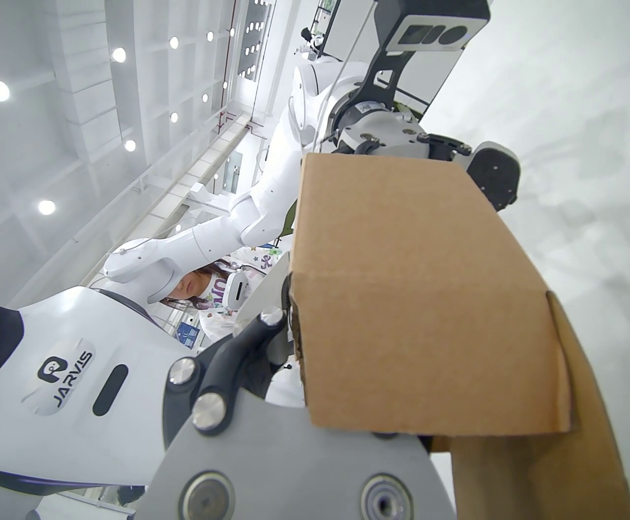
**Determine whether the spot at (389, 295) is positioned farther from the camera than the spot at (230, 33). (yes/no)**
No

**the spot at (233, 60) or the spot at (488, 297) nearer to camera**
spot at (488, 297)

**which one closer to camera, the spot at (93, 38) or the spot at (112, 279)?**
spot at (112, 279)

